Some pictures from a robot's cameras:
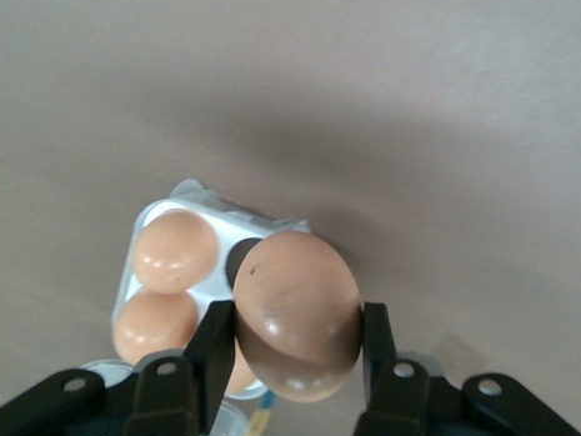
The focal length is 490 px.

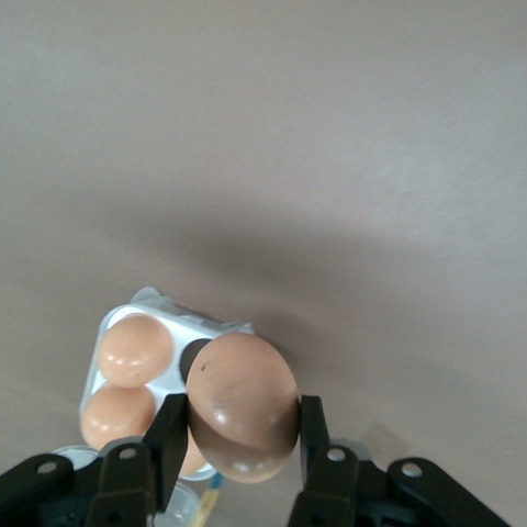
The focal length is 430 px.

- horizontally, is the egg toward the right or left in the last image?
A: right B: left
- B: left
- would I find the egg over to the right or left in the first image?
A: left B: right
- A: left
